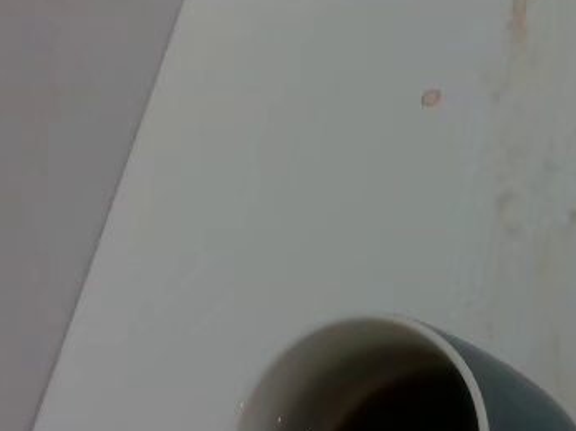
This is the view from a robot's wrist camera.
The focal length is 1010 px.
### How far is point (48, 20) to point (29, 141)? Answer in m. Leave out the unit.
0.060

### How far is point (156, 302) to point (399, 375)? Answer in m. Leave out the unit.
0.167

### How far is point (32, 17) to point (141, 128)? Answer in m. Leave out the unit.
0.086

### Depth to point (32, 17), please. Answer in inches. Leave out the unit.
18.5

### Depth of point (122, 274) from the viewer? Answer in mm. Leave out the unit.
485

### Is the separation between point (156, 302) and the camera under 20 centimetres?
No

